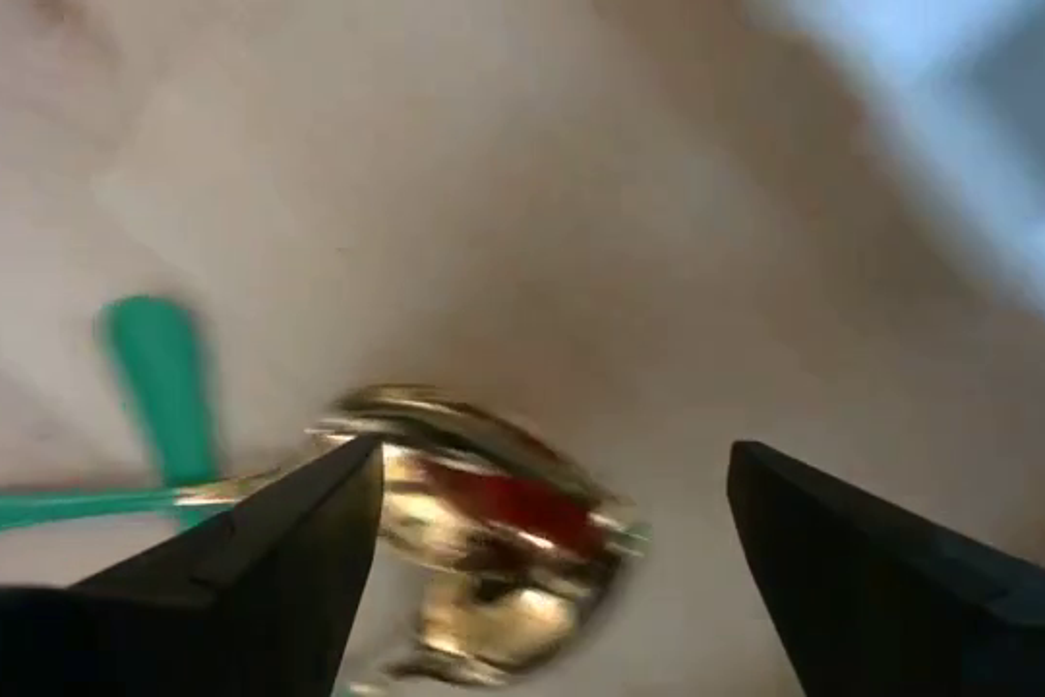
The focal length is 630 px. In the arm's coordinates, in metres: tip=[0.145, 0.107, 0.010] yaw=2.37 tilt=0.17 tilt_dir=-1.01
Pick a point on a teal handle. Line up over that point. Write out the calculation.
Teal handle: pixel (151, 326)
Spot straight below the gripper: (568, 413)
Gap right in the image ≈ -0.090 m
Gap up in the image ≈ 0.015 m
Image right, in the arm's axes = (cos(yaw), sin(yaw)) = (cos(2.37), sin(2.37)) = (-0.717, 0.697)
Image up, in the arm's axes = (-sin(yaw), cos(yaw)) = (-0.697, -0.717)
Move = gap right × image right + gap up × image up = -0.090 × (-0.717, 0.697) + 0.015 × (-0.697, -0.717) = (0.054, -0.073) m
Goal = tip + move = (0.145, 0.107) + (0.054, -0.073) = (0.199, 0.034) m
Length of the move = √(0.054² + (-0.073)²) = 0.091 m
Lined up to begin with (within 0.02 m)? 0.091 ≥ 0.02, so no
